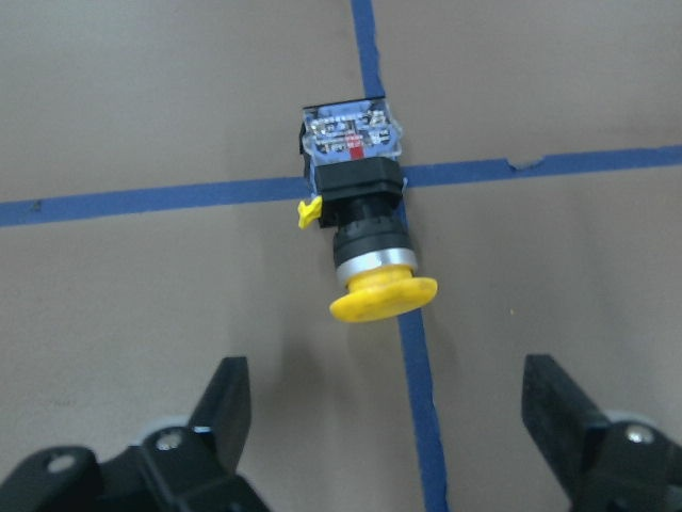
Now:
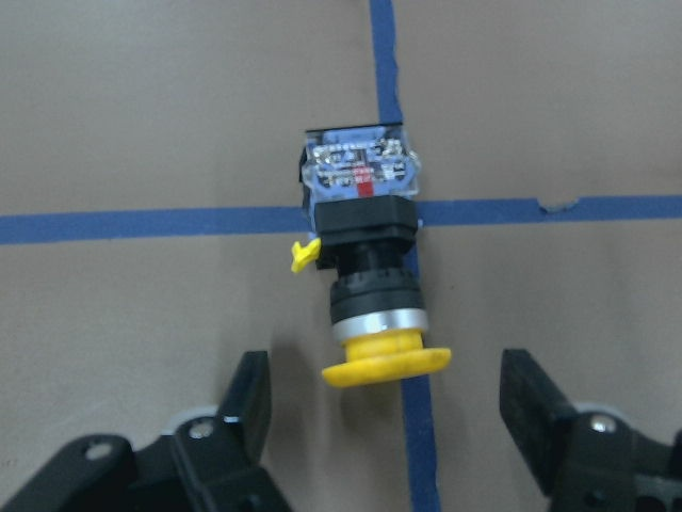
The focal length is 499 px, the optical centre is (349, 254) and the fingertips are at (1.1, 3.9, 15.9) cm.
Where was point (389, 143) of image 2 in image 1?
[374, 114]
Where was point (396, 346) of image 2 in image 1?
[390, 277]
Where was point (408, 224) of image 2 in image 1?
[395, 180]
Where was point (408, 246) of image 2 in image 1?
[397, 202]
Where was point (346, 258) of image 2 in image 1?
[344, 213]
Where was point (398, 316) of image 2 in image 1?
[390, 254]
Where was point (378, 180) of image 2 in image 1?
[367, 145]
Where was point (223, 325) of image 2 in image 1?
[241, 282]
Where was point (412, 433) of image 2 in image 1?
[410, 361]
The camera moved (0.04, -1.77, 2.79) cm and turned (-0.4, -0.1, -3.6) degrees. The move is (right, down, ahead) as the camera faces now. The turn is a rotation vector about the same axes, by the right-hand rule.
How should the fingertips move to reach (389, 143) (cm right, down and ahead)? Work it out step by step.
Match in image 1: (374, 114)
Lens distortion: small
Corrected for the turn = (374, 114) rotated by (0.4, 0.1, 3.6) degrees = (384, 112)
Shift in y = 112 − 143 = -31 px
Pixels from centre = 112 − 254 = -142 px
Depth = (focal length × move down − pixels from centre × move ahead) / shift = (499 × (-1.77) − (-142) × 2.79) / (-31) = (-883.23 − (-396.18)) / (-31) = -487.05 / (-31) = 15.7 cm
Right of the camera = (x − centre x) × depth / focal length = (389 − 349) × 15.7 / 499 = 1.3 cm
Down from the camera = (y − centre y) × depth / focal length = (143 − 254) × 15.7 / 499 = -3.5 cm
Offset = (right, down, depth) − fingertips = (1.3, -3.5, 15.7) − (1.1, 3.9, 15.9) = (0.2, -7.4, -0.2) cm
Between the fingers? no
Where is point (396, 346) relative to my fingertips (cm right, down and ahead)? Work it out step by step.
Match in image 1: (390, 277)
Lens distortion: small
Corrected for the turn = (390, 277) rotated by (0.4, 0.1, 3.6) degrees = (389, 276)
Shift in y = 276 − 346 = -70 px
Pixels from centre = 276 − 254 = 22 px
Depth = (focal length × move down − pixels from centre × move ahead) / shift = (499 × (-1.77) − 22 × 2.79) / (-70) = (-883.23 − 61.38) / (-70) = -944.61 / (-70) = 13.5 cm
Right of the camera = (x − centre x) × depth / focal length = (396 − 349) × 13.5 / 499 = 1.3 cm
Down from the camera = (y − centre y) × depth / focal length = (346 − 254) × 13.5 / 499 = 2.5 cm
Offset = (right, down, depth) − fingertips = (1.3, 2.5, 13.5) − (1.1, 3.9, 15.9) = (0.2, -1.4, -2.4) cm
Between the fingers? no
